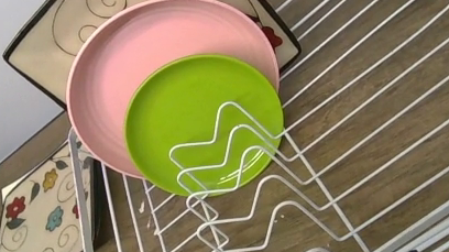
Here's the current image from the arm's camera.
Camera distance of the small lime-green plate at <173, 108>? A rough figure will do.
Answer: 40 centimetres or so.
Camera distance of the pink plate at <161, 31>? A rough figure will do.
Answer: 38 centimetres or so.
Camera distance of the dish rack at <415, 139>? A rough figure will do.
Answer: 36 centimetres or so.
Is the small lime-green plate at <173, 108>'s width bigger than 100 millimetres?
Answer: Yes
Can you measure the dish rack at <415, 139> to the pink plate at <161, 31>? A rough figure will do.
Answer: About 24 centimetres.
